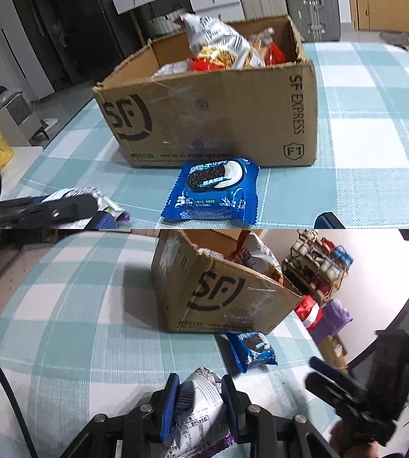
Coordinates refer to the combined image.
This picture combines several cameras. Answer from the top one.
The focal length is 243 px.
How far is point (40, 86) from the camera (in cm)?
233.0
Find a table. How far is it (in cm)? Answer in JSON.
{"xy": [381, 128], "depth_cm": 21.2}
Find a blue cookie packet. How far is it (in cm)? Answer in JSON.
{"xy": [214, 190], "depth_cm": 18.1}
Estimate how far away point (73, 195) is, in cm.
17.7
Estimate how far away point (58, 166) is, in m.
0.332
